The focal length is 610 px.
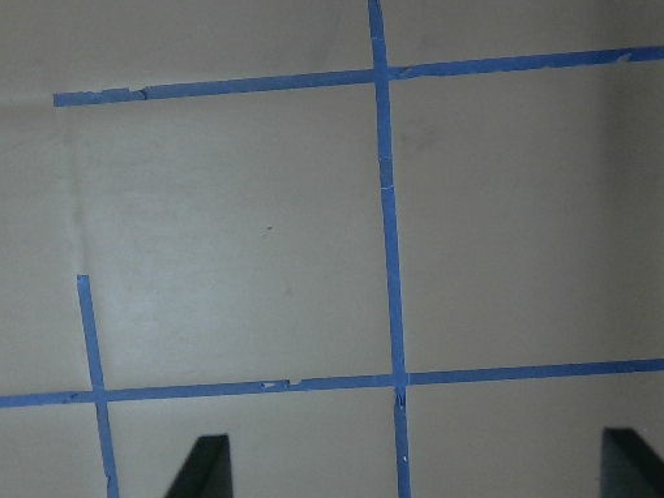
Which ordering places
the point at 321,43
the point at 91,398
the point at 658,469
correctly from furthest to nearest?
the point at 91,398 > the point at 321,43 > the point at 658,469

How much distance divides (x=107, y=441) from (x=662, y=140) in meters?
0.50

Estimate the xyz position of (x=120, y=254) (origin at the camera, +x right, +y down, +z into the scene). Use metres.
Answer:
(-0.166, 0.004, 0.489)

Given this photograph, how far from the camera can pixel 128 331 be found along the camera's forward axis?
50.0cm

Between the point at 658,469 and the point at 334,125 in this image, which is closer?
the point at 658,469

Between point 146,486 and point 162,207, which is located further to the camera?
point 146,486

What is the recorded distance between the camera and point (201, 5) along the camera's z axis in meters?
0.45

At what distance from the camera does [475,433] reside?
49.1 cm

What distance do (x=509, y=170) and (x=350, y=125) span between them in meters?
0.12

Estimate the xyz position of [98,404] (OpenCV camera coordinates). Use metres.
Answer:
(-0.191, 0.128, 0.514)

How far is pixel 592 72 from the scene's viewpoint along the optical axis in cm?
43.1

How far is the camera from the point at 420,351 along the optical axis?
0.48 m

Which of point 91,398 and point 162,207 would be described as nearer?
point 162,207

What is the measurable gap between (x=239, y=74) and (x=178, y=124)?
60 mm

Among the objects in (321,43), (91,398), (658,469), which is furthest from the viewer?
(91,398)

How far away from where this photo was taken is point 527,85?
43.7 cm

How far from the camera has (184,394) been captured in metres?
0.51

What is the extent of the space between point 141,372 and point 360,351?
0.18 meters

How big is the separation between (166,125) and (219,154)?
0.05 meters

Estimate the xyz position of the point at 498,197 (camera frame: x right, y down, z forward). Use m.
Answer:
(0.127, -0.039, 0.454)

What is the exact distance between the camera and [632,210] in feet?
1.47

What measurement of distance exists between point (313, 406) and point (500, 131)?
0.862 feet

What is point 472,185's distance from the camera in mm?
454
